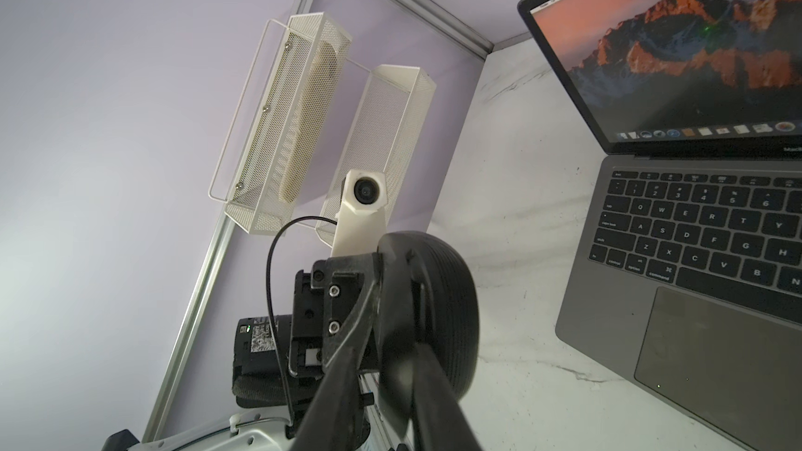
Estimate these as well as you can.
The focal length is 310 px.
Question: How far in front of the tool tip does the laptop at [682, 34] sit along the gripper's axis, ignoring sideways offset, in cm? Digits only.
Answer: 20

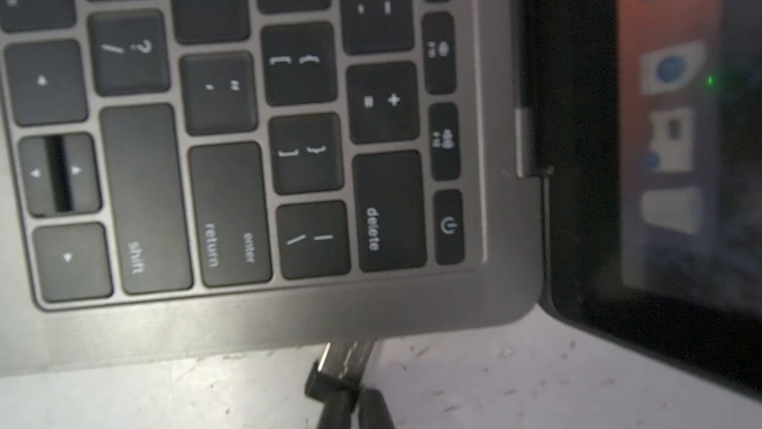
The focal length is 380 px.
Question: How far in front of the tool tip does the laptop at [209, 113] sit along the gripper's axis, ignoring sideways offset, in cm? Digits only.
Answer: 2

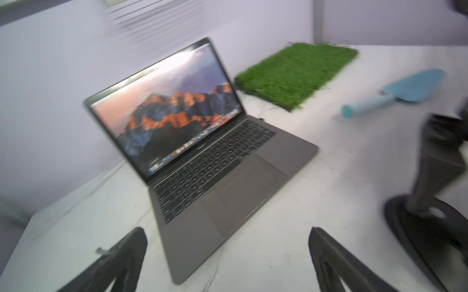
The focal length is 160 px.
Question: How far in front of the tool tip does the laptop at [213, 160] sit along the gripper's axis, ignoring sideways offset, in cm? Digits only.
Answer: 25

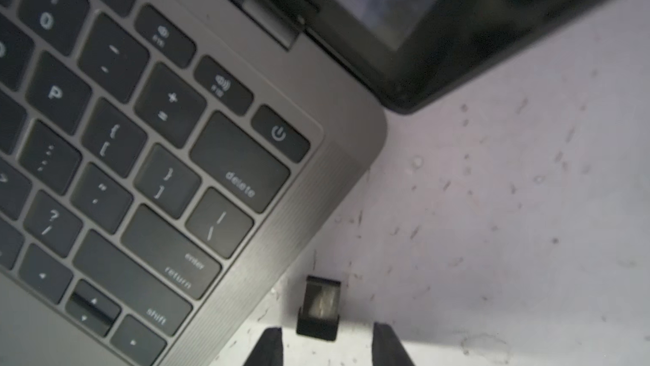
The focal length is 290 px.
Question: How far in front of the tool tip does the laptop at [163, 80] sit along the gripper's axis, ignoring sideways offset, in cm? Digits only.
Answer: 2

